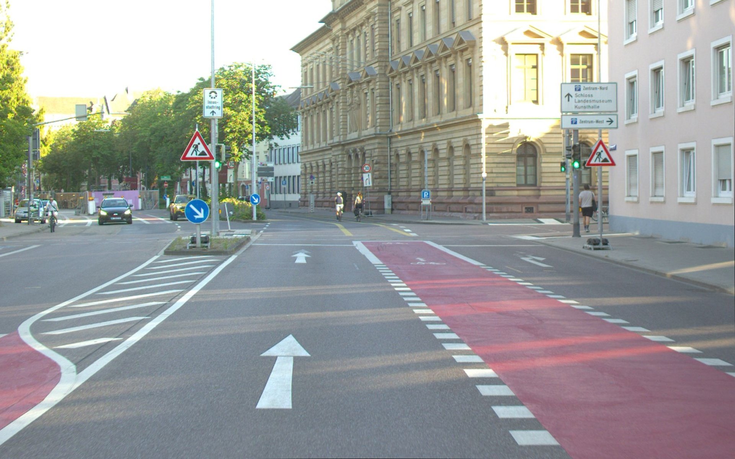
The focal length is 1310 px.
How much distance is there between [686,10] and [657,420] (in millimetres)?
32053

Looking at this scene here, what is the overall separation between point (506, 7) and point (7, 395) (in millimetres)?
64953

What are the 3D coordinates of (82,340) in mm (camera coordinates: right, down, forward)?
(-2806, 1140, 13000)

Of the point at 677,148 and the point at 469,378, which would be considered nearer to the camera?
the point at 469,378

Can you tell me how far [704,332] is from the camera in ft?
47.3

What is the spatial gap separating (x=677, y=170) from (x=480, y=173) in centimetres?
3623

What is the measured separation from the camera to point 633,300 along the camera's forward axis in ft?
62.0

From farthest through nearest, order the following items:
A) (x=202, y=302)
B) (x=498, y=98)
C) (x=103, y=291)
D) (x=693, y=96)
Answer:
(x=498, y=98)
(x=693, y=96)
(x=103, y=291)
(x=202, y=302)

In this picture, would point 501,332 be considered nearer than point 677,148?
Yes

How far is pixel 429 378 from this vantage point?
34.7ft

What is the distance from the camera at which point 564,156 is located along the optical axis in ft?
239

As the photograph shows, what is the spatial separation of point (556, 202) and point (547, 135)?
3.72 metres

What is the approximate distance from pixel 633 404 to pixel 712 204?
28.3m

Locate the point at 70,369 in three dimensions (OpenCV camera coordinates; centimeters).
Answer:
(-242, 118, 1077)

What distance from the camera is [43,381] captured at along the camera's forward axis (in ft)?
33.5

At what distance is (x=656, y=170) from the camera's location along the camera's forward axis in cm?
4274

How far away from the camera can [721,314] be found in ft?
55.7

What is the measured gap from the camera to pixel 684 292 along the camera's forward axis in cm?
2102

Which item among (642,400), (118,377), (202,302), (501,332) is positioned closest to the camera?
(642,400)

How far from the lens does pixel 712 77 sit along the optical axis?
3659 centimetres

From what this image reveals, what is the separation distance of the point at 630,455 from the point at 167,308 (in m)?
9.73

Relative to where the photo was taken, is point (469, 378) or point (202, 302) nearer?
point (469, 378)

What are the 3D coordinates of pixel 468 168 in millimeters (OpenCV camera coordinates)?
(6110, -3311, 77455)
